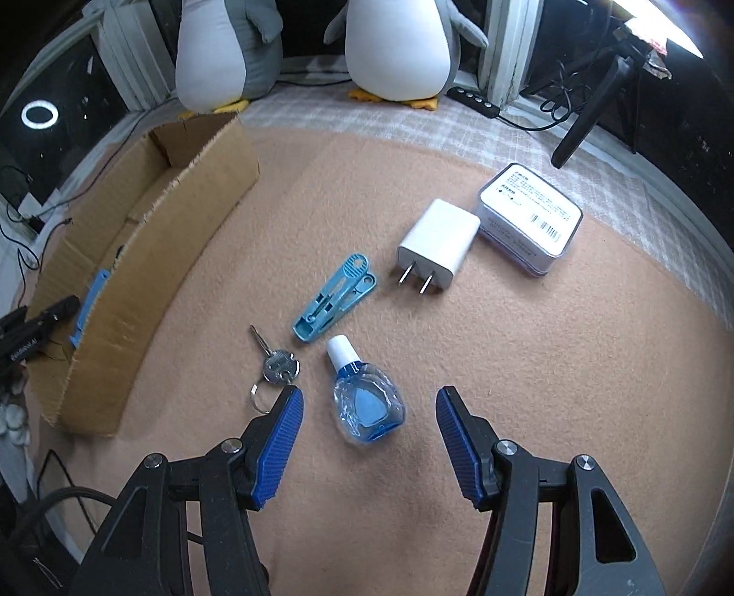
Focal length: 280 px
Question: If you push the cardboard box seen at column 159, row 203 toward the centre of the photo, on which side of it are you, left or right?
Answer: left

Question: If a marble started at the cardboard box seen at column 159, row 203 and rolled straight toward the right edge of the photo, would it cross the photo's centre line?
Answer: yes

